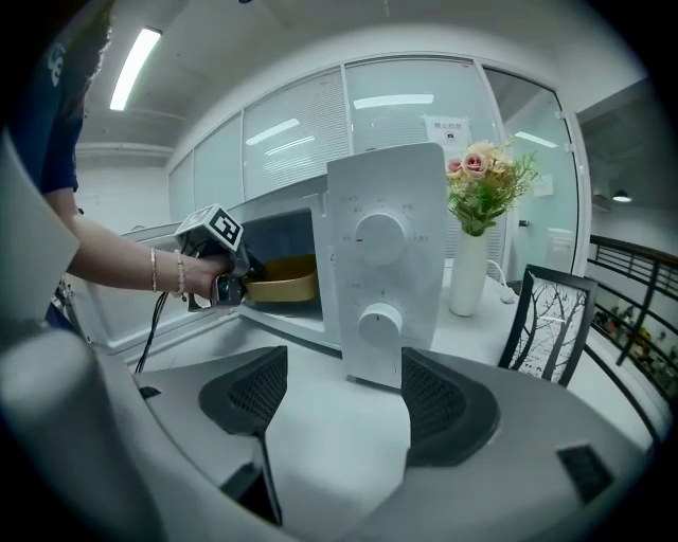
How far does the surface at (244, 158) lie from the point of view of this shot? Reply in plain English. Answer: Depth: 1243 mm.
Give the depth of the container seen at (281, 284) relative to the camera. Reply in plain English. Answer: The depth is 264 mm.
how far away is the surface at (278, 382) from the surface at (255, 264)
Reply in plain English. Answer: The distance is about 273 mm.
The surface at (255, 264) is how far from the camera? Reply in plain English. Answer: Somewhere near 303 mm.
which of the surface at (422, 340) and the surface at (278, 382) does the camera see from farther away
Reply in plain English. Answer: I'd go with the surface at (422, 340).
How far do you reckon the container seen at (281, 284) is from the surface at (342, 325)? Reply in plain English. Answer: The distance is about 146 mm.
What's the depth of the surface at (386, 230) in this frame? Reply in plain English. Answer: The camera is 104 mm from the surface at (386, 230).
